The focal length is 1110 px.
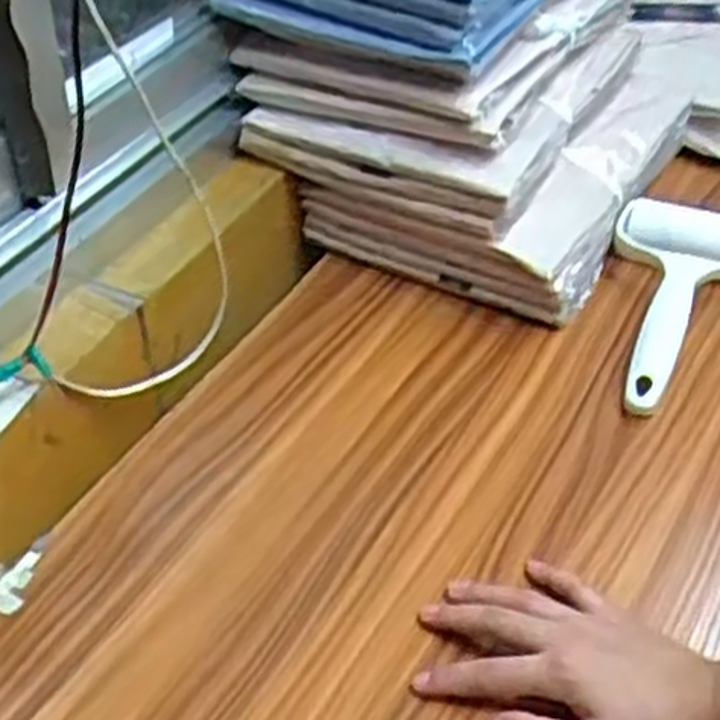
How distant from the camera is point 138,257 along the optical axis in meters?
0.761

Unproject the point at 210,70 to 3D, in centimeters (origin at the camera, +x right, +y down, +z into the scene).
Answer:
(-11.4, -22.0, 82.9)

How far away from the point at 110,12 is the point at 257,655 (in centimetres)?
47.5

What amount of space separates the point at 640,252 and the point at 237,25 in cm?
33.9

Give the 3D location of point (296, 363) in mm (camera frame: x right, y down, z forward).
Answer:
(-44, 3, 767)

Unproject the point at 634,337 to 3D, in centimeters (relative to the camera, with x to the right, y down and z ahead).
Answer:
(19.3, -1.6, 78.6)

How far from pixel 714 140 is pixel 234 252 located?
1.399 ft

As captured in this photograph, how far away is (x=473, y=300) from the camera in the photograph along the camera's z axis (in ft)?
2.663

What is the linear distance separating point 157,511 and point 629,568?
281 mm

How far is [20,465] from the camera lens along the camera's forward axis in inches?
26.77

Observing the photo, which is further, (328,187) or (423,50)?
(328,187)

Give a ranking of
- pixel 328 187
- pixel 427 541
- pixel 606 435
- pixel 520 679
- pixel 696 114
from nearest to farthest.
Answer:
1. pixel 520 679
2. pixel 427 541
3. pixel 606 435
4. pixel 328 187
5. pixel 696 114

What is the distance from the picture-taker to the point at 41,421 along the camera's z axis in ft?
2.204

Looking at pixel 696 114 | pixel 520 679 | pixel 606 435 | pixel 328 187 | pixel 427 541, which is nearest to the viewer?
pixel 520 679

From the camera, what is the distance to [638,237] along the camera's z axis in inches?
32.18

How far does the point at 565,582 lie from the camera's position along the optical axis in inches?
24.42

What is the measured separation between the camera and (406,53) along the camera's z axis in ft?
2.389

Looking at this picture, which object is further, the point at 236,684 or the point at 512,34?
the point at 512,34

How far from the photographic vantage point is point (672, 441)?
719 millimetres

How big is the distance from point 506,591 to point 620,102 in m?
0.446

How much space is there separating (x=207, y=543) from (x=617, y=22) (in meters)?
0.536

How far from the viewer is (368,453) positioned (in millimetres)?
711

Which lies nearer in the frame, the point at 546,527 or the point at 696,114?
the point at 546,527
